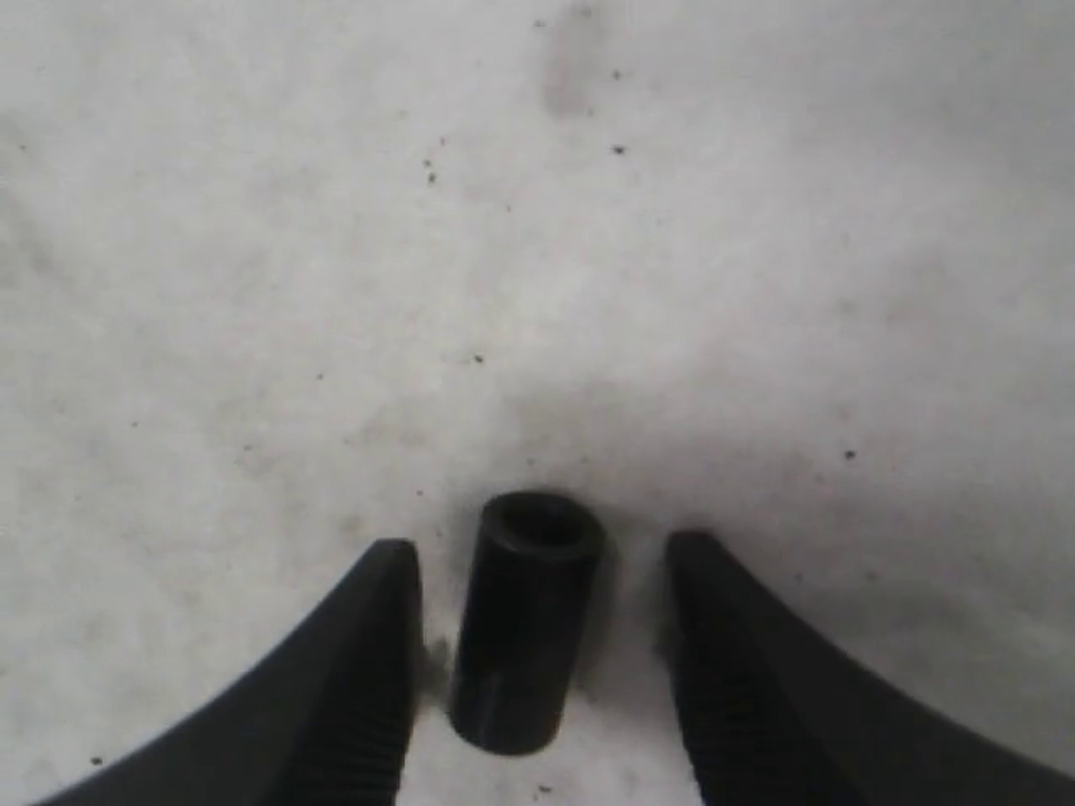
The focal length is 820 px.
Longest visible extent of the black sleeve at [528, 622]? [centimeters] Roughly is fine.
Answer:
4 centimeters.
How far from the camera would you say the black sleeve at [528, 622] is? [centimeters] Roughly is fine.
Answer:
12 centimeters.
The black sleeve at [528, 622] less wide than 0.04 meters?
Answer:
Yes.
